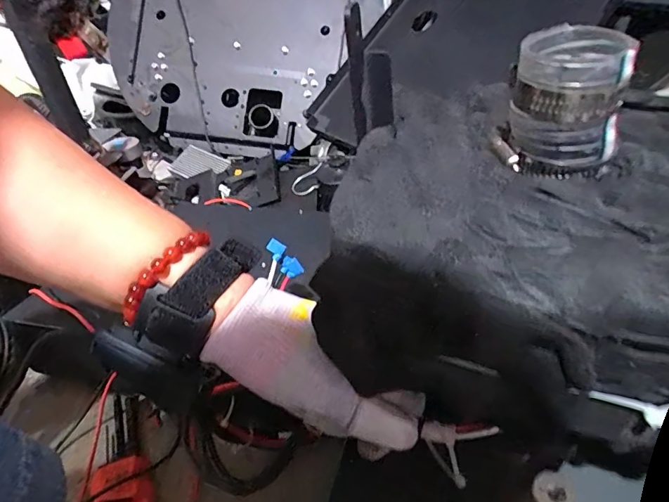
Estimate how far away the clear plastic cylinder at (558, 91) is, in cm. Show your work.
Opposite edges: (584, 24), (550, 176)
Real span ≈ 6.9 cm
Span in pixels = √((584 - 550)² + (176 - 24)²) = 156 px
Focal length ≈ 440 px
Distance = focal length · real span / span in pixels = 440 · 6.9 / 156 = 19.5 cm
